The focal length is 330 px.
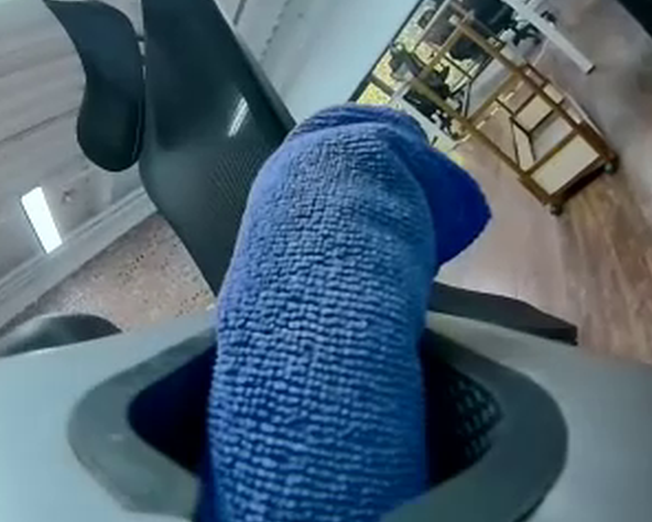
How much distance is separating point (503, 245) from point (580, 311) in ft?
1.790

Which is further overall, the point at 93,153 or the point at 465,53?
the point at 465,53

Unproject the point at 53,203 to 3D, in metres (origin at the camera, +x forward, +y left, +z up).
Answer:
(3.079, 3.017, 0.424)

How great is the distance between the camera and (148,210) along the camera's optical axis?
439.6 cm

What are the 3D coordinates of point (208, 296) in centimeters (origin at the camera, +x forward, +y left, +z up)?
(451.6, 157.3, -52.3)

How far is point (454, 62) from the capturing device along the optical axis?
3.526 meters

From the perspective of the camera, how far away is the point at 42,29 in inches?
60.77

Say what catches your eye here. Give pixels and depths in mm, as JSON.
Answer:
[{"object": "cloth", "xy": [324, 384], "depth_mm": 66}]

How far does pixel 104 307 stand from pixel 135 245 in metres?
0.935

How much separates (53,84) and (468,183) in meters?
3.273

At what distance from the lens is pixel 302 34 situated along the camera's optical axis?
4.191 meters

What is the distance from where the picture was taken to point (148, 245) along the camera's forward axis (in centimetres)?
438.7

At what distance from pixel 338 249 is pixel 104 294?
4738 millimetres

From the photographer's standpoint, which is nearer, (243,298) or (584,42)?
(243,298)

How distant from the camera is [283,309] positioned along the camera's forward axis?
0.066m

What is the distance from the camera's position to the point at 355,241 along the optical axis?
7.1cm

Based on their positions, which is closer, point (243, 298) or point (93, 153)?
point (243, 298)

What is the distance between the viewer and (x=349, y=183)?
7.7cm
